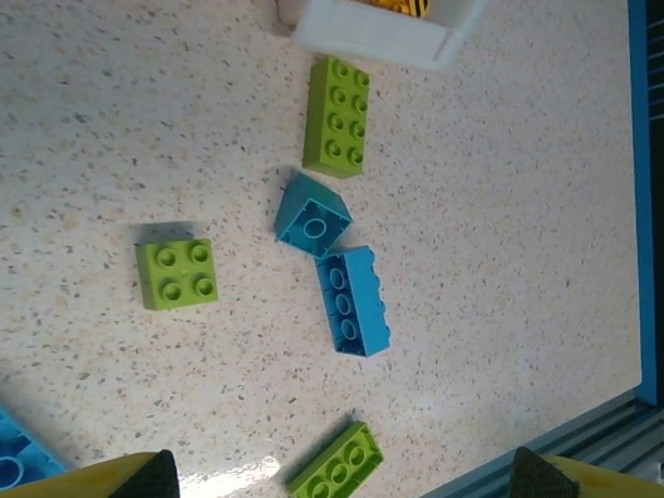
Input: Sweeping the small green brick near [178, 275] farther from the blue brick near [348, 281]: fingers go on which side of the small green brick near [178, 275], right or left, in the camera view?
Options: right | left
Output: right
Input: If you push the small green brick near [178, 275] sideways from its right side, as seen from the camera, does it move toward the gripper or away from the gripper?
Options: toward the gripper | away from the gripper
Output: away from the gripper
